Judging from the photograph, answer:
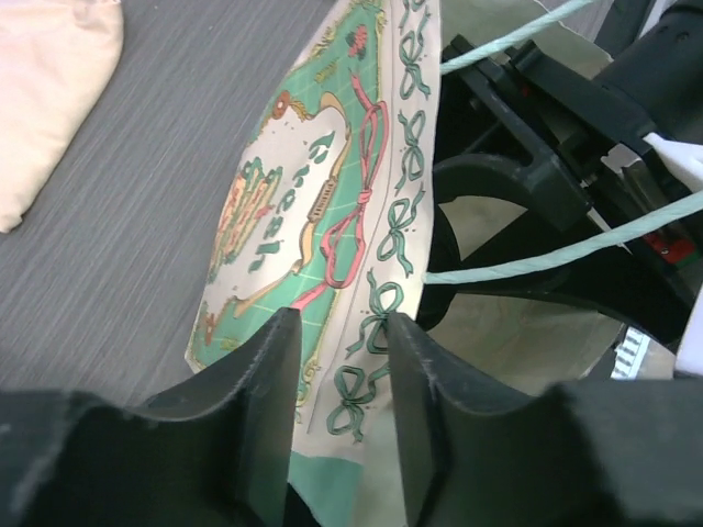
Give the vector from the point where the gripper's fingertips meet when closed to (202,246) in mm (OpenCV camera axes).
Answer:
(-139, -37, 260)

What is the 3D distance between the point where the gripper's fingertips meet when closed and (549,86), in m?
0.11

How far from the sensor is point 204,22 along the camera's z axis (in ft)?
1.50

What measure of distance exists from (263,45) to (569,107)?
1.319 feet

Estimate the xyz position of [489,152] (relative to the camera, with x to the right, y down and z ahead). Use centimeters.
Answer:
(4.3, -3.6, 13.5)

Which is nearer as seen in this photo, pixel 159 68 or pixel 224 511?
pixel 224 511

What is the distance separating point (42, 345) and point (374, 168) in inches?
14.88

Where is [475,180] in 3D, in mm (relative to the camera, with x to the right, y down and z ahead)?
(39, -27, 138)

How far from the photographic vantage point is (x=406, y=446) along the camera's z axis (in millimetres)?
105

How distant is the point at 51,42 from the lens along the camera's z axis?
1.375ft

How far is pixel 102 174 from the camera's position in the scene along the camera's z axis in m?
0.42

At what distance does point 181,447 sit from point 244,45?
1.602 ft

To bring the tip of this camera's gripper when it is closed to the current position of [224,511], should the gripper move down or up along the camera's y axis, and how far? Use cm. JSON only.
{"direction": "down", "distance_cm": 2.1}

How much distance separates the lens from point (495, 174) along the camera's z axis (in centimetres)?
12.1

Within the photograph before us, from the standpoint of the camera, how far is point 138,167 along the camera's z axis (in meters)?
0.42

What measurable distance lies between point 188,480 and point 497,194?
116 mm

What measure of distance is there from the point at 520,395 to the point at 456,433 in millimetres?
25

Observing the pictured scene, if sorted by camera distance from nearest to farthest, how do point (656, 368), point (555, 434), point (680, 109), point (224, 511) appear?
point (555, 434) < point (224, 511) < point (680, 109) < point (656, 368)

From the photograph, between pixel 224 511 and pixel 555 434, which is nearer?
pixel 555 434

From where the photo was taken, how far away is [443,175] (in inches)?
5.89

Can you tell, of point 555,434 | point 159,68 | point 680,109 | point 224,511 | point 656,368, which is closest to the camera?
point 555,434

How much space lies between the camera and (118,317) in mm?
392

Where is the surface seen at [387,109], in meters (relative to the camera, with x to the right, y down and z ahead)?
(0.013, -0.058, 0.160)

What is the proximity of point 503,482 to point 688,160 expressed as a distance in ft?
0.33

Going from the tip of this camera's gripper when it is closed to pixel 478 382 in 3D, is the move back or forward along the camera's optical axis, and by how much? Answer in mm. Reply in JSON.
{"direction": "back", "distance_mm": 65}

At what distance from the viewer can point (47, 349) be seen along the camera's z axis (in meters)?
0.38

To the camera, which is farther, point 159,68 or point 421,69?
point 159,68
